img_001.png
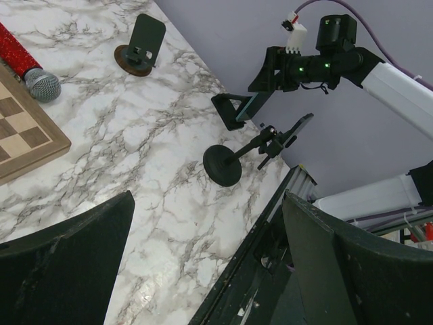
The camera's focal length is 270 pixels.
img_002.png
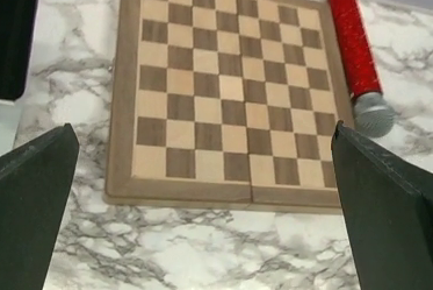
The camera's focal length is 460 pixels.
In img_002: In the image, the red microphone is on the right.
